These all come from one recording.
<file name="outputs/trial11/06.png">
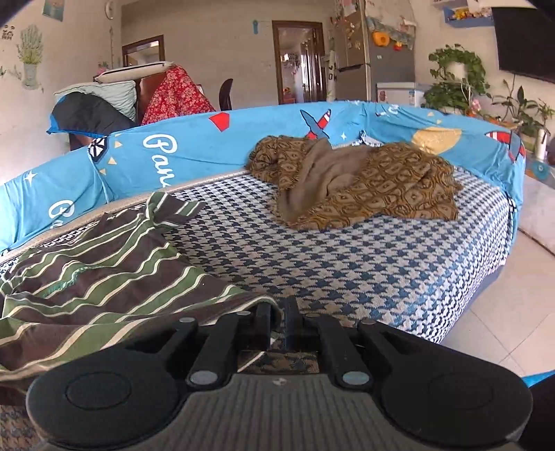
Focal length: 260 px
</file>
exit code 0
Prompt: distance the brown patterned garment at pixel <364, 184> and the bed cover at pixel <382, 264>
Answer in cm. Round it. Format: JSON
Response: {"answer_cm": 20}

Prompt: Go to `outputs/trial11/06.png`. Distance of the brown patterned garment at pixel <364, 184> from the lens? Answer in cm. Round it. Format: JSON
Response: {"answer_cm": 45}

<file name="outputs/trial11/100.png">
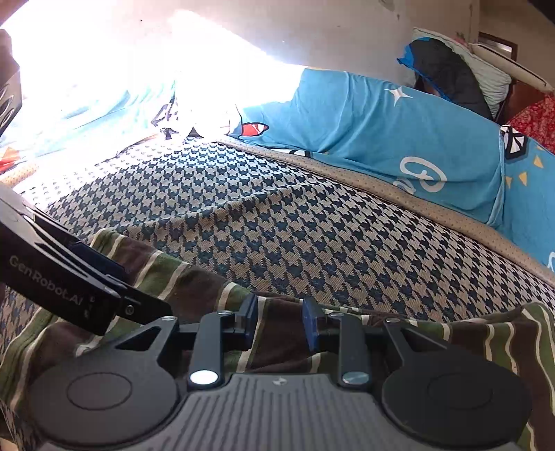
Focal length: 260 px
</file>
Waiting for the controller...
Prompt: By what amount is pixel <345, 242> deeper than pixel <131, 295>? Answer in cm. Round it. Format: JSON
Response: {"answer_cm": 15}

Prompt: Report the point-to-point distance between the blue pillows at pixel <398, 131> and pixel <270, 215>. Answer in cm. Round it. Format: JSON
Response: {"answer_cm": 24}

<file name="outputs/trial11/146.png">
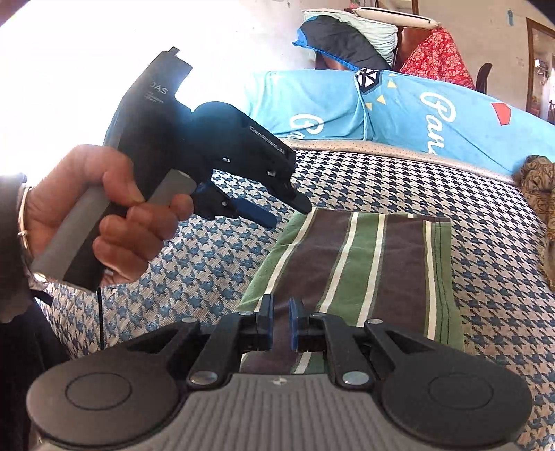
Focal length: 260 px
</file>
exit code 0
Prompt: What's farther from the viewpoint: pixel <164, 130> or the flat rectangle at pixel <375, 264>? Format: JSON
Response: {"answer": "flat rectangle at pixel <375, 264>"}

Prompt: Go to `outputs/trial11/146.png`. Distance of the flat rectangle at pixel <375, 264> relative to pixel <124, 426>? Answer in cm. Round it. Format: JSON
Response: {"answer_cm": 21}

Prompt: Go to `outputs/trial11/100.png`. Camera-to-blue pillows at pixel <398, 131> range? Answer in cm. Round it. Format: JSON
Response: {"answer_cm": 35}

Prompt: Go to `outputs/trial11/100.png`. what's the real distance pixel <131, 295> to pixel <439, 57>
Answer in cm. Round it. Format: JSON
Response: {"answer_cm": 131}

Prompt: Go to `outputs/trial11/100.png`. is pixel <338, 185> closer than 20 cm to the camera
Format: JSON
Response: {"answer": false}

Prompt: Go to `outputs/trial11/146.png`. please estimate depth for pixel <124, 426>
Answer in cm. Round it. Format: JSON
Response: {"answer_cm": 3}

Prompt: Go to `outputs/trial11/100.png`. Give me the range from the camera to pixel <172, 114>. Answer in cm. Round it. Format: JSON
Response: {"answer_cm": 54}

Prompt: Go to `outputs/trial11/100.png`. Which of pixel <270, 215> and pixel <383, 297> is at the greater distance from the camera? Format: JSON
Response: {"answer": "pixel <270, 215>"}

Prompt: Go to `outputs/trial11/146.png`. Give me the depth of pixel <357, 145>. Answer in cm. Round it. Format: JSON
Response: {"answer_cm": 49}

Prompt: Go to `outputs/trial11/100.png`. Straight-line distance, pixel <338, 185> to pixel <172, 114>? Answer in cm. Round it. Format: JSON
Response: {"answer_cm": 45}

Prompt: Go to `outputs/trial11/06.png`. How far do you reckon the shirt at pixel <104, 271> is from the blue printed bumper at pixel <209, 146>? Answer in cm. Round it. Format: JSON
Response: {"answer_cm": 43}

